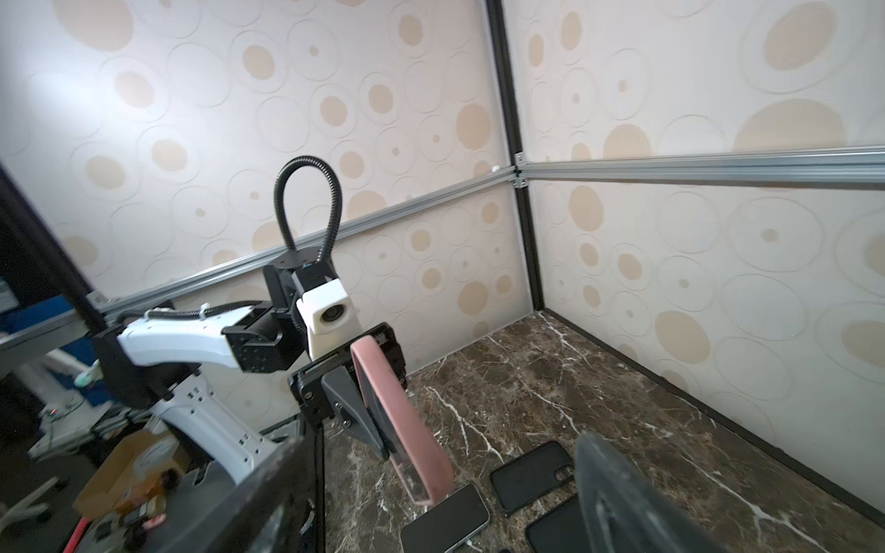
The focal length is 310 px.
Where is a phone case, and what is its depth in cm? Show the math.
Location: (536, 473)
Endpoints: (496, 496), (568, 454)
Size in pixels = √((568 − 496)² + (496 − 454)²) = 83 px
True size ≈ 14.8 cm
Distance = focal length × true size ÷ size in pixels = 310 × 14.8 ÷ 83 = 55.3 cm
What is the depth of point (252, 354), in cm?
35.1
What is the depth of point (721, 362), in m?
0.560
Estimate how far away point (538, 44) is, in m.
0.696
